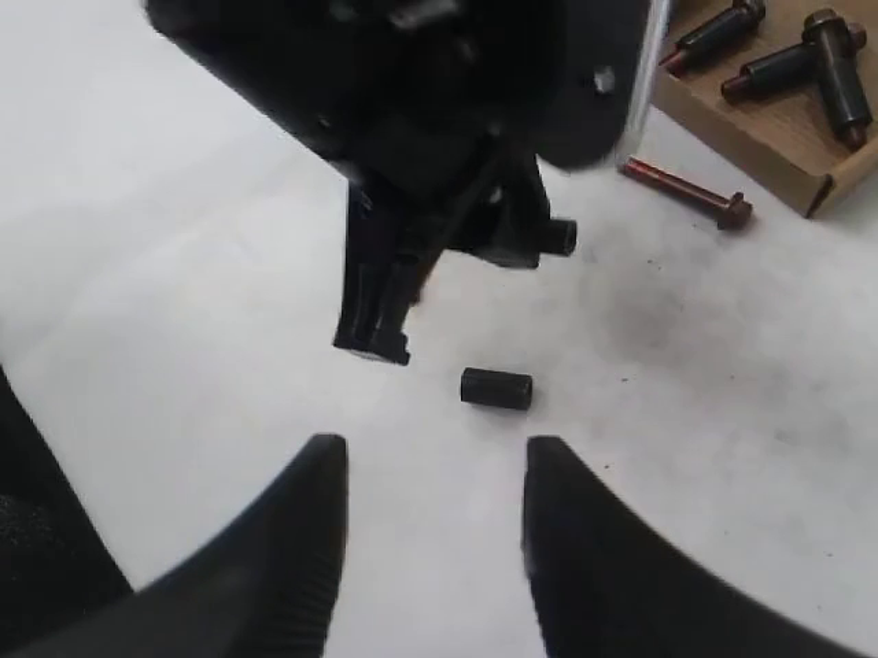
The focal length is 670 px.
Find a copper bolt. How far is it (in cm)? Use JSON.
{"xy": [733, 213], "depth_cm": 33.1}
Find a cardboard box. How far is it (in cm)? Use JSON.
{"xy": [778, 137], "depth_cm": 35.5}
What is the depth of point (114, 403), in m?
0.40
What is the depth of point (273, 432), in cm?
36.4
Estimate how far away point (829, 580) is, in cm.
27.7
